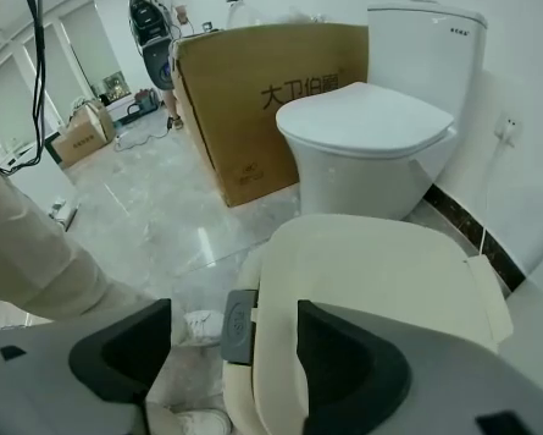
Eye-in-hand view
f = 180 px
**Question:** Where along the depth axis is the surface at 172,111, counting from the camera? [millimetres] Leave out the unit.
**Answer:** 1583

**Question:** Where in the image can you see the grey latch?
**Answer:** 239,328

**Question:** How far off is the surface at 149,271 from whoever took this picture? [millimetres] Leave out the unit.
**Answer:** 594

